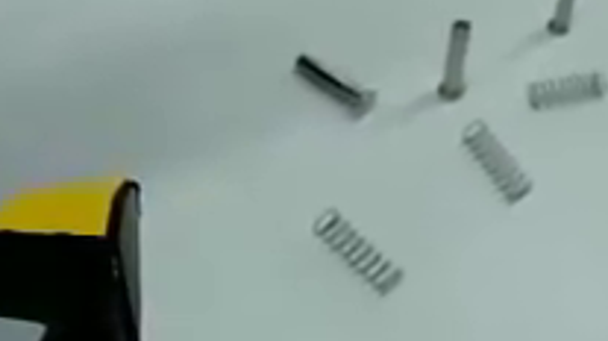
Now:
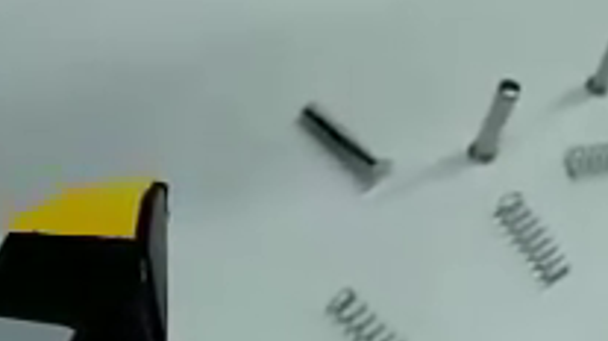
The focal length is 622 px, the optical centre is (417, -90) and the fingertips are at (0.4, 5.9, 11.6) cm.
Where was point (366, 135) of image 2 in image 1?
[353, 73]
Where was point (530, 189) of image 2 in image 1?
[494, 119]
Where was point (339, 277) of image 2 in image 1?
[325, 200]
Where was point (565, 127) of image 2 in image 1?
[527, 64]
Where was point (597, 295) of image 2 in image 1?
[556, 215]
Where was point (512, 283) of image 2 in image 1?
[478, 202]
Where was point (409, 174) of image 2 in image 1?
[390, 110]
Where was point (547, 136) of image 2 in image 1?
[511, 73]
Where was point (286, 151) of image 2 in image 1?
[282, 93]
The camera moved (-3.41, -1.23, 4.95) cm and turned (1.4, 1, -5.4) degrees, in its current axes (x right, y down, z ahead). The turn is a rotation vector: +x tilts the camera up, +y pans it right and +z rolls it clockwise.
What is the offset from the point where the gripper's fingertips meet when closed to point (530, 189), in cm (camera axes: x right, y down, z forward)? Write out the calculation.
Match in image 1: (494, 119)
Lens distortion: too large to triangulate
Depth ~ 31.6 cm
Right of the camera ~ 6.3 cm
Down from the camera ~ 15.4 cm
From the fingertips = (right, down, depth) - fingertips = (6.3, 15.4, 31.6) - (0.4, 5.9, 11.6) = (5.9, 9.5, 20.0) cm
Between the fingers? no
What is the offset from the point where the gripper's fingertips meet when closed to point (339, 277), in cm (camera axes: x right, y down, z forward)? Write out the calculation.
Match in image 1: (325, 200)
Lens distortion: too large to triangulate
Depth ~ 25.6 cm
Right of the camera ~ -3.7 cm
Down from the camera ~ 17.4 cm
From the fingertips = (right, down, depth) - fingertips = (-3.7, 17.4, 25.6) - (0.4, 5.9, 11.6) = (-4.1, 11.5, 14.0) cm
Between the fingers? no
